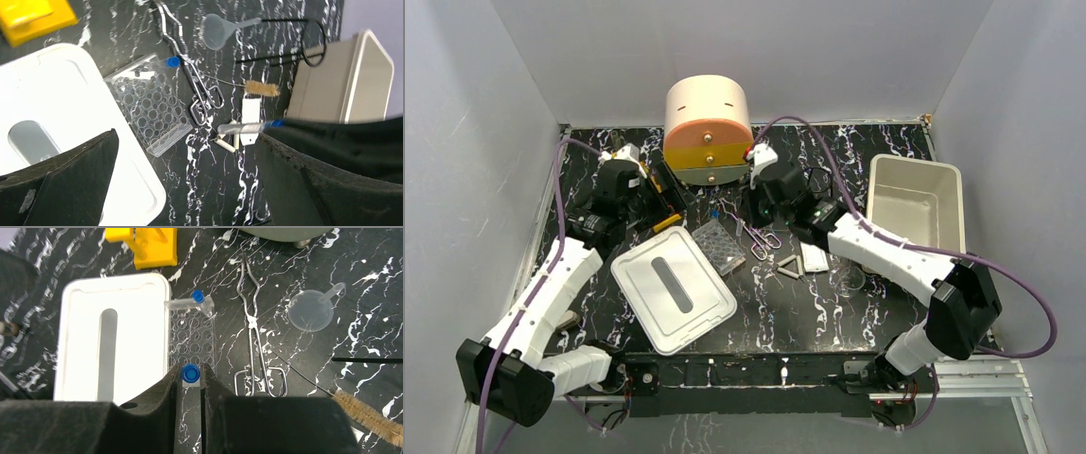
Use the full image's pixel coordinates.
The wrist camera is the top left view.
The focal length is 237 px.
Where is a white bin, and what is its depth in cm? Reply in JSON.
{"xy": [342, 79], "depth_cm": 47.4}
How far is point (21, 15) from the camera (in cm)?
19.3
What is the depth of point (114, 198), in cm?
33.4
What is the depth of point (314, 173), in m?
0.083
